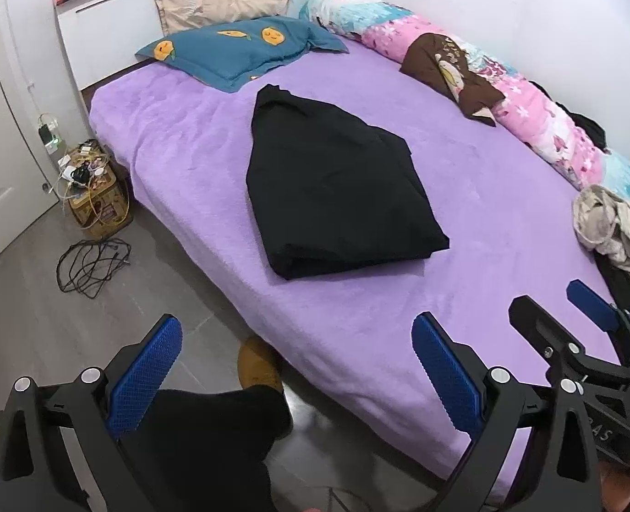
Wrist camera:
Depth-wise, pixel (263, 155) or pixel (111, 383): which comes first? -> pixel (111, 383)
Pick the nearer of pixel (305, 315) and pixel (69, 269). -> pixel (305, 315)
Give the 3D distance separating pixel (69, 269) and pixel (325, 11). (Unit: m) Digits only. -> 1.589
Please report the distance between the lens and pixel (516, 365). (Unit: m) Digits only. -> 0.373
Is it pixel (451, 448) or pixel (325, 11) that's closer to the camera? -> pixel (451, 448)
